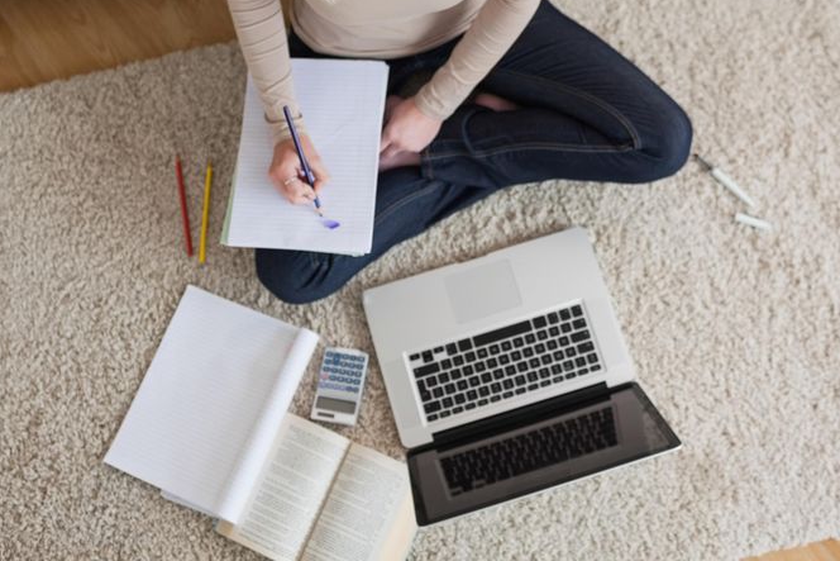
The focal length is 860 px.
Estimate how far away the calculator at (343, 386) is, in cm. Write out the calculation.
Edge pixels: (347, 348), (332, 424)
Actual size ≈ 11.8 cm
Size in the image = √((347 - 332)² + (424 - 348)²) = 77 px
Depth = focal length · actual size / size in the image = 860 · 11.8 / 77 = 131.8 cm
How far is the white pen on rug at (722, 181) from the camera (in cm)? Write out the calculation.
Edge pixels: (693, 153), (757, 208)
Actual size ≈ 13.6 cm
Size in the image = √((757 - 693)² + (208 - 153)²) = 84 px
Depth = focal length · actual size / size in the image = 860 · 13.6 / 84 = 139.2 cm
